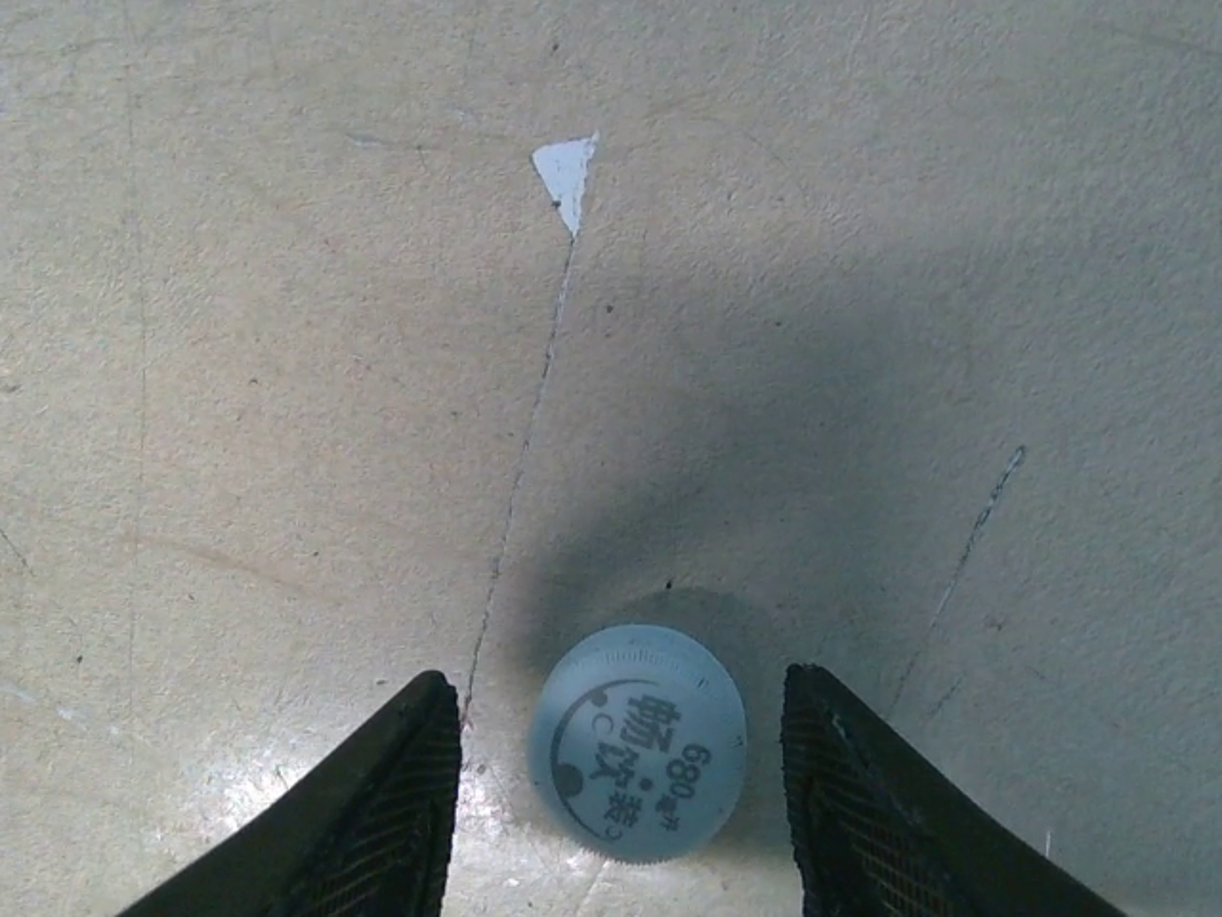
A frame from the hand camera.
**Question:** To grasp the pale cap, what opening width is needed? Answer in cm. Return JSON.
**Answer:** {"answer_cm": 2.9}

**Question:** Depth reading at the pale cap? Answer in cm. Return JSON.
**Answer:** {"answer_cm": 9.6}

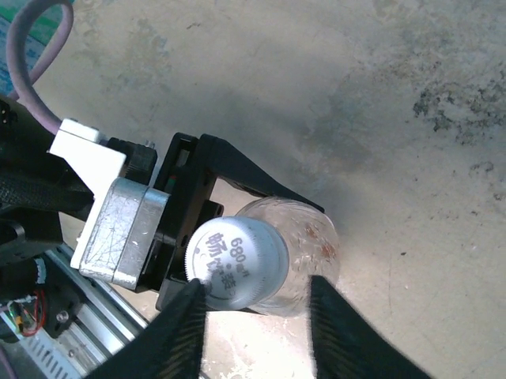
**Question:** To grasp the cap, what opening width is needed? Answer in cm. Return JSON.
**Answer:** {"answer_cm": 3.5}

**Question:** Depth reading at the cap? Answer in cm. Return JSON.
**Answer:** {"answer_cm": 9.8}

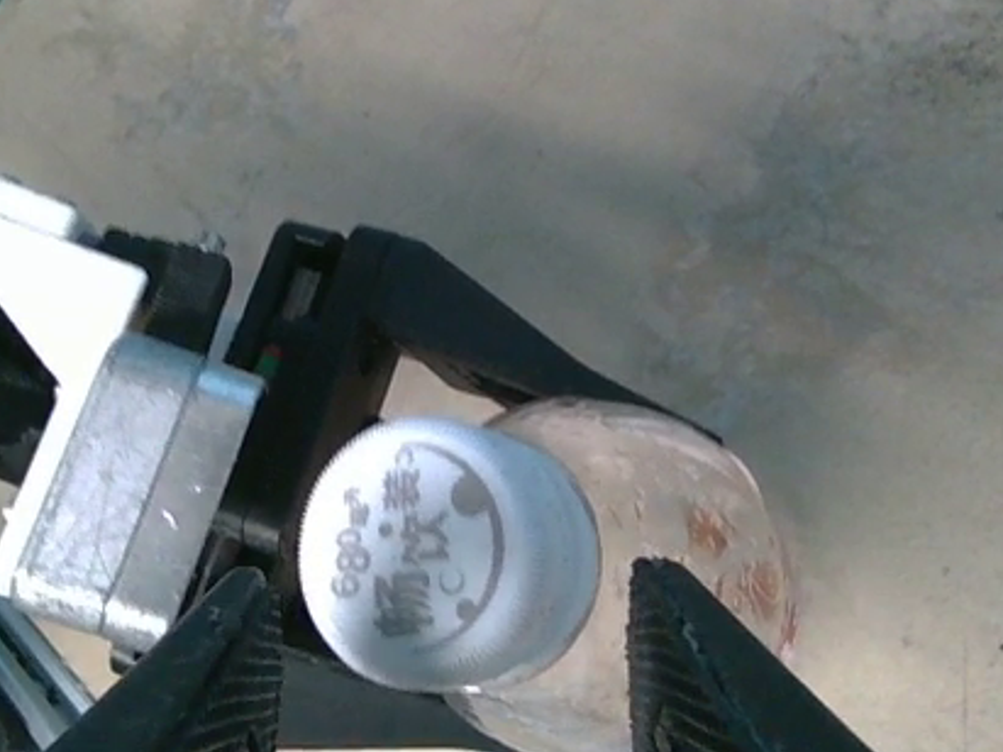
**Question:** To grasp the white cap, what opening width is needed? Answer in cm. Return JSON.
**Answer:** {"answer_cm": 3.6}

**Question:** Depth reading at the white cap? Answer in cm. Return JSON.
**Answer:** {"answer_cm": 10.5}

